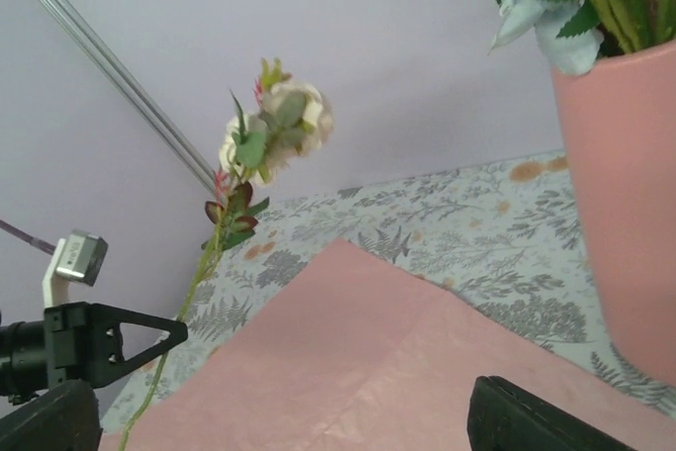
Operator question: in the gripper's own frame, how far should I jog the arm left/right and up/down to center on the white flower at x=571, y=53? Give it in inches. 5.1 inches to the right; 2.6 inches up
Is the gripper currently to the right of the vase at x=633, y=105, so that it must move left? No
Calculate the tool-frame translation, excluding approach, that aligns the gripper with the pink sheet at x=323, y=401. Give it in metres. 0.041 metres to the right; 0.310 metres down
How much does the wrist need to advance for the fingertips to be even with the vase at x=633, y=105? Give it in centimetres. Roughly 14.3 centimetres
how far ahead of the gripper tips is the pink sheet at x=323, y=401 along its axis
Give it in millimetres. Roughly 310 millimetres
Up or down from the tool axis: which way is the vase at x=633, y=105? Up
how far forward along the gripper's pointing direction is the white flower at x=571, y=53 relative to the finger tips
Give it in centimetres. Roughly 15.1 centimetres
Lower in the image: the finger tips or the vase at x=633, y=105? The finger tips
